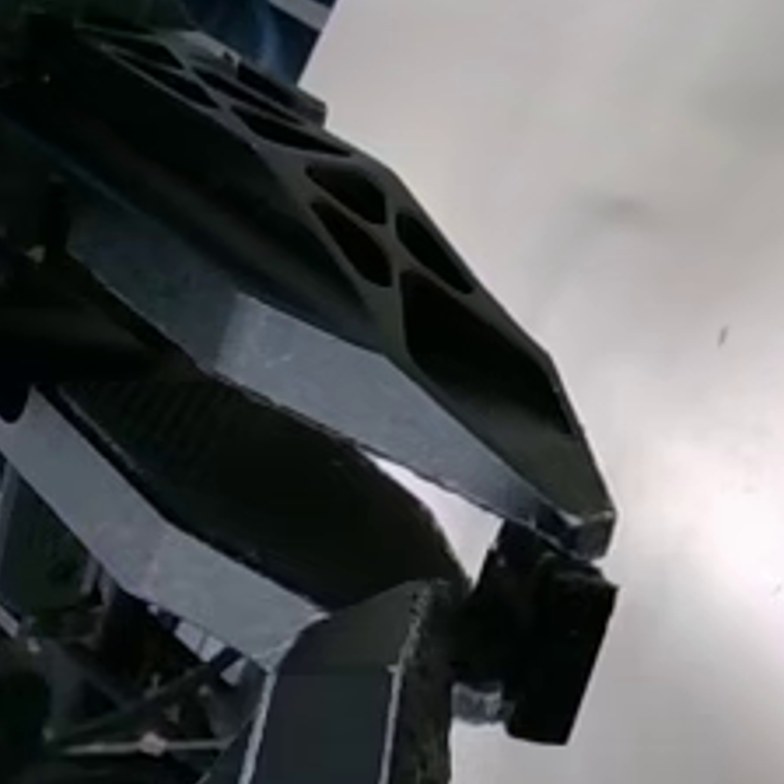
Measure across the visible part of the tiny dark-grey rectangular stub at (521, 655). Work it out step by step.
True size: about 1.5 cm
Edge pixels: (498, 721), (560, 550)
Size in the image = sqrt((560 - 498)^2 + (721 - 550)^2) = 182 px
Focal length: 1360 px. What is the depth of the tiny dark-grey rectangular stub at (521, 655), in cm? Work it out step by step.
Distance = focal length * true size / size in the image = 1360 * 1.5 / 182 = 11.2 cm
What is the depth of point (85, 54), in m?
0.136
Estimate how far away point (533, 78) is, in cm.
42.8
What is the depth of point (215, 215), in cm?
12.0
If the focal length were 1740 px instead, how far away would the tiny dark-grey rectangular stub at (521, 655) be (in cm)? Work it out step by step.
Distance = focal length * true size / size in the image = 1740 * 1.5 / 182 = 14.3 cm
